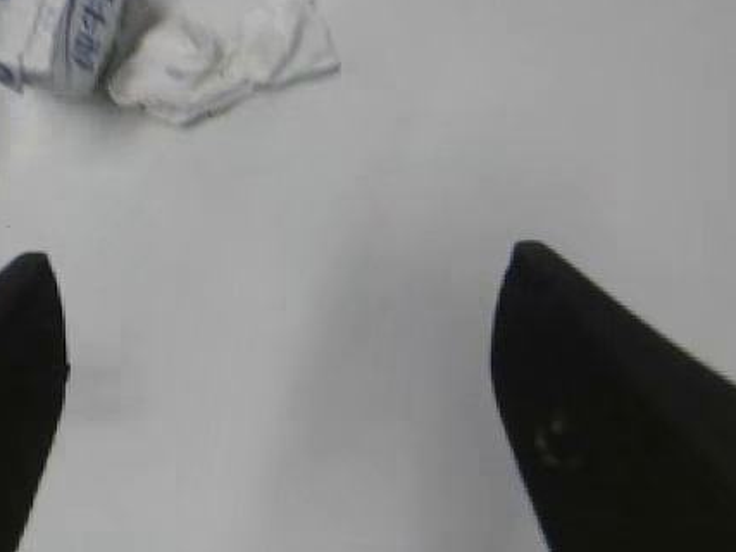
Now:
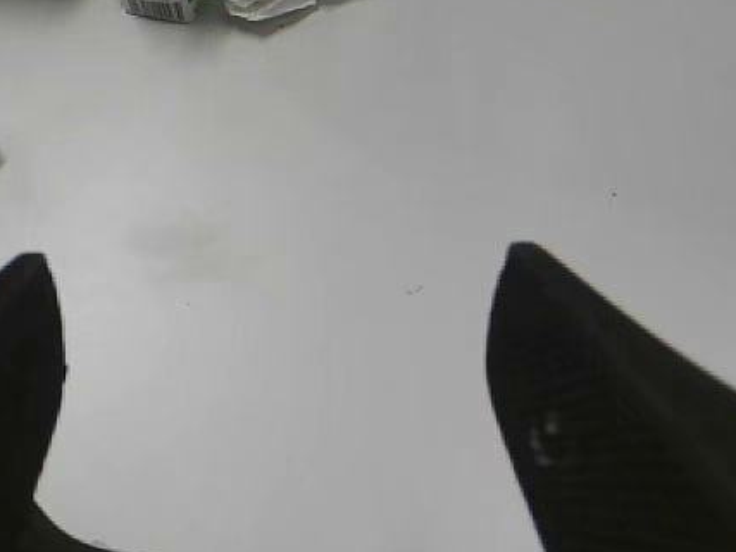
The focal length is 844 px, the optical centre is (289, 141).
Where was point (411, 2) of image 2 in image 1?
[371, 93]
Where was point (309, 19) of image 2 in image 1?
[247, 109]
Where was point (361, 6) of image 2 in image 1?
[311, 92]
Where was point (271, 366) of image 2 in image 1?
[168, 528]
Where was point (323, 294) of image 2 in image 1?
[229, 453]
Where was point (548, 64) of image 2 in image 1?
[517, 191]
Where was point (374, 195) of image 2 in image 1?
[297, 343]
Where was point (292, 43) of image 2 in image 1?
[222, 141]
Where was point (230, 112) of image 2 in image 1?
[142, 229]
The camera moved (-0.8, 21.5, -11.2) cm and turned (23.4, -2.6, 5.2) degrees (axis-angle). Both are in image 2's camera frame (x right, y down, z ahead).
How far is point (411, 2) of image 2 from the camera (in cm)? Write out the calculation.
In image 1: (371, 93)
Lens distortion: small
Corrected for the turn = (371, 93) rotated by (-23.4, 2.6, -5.2) degrees = (428, 441)
Disparity in y = 441 - 2 = 439 px
Pixels from centre = 441 - 141 = 300 px
Depth = (focal length * move down - pixels from centre * move ahead) / disparity = (844 * 21.5 - 300 * (-11.2)) / 439 = (18146 - (-3360)) / 439 = 21506 / 439 = 49.0 cm
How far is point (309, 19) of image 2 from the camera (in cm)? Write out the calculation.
In image 1: (247, 109)
Lens distortion: small
Corrected for the turn = (247, 109) rotated by (-23.4, 2.6, -5.2) degrees = (298, 471)
Disparity in y = 471 - 19 = 452 px
Pixels from centre = 471 - 141 = 330 px
Depth = (focal length * move down - pixels from centre * move ahead) / disparity = (844 * 21.5 - 330 * (-11.2)) / 452 = (18146 - (-3696)) / 452 = 21842 / 452 = 48.3 cm
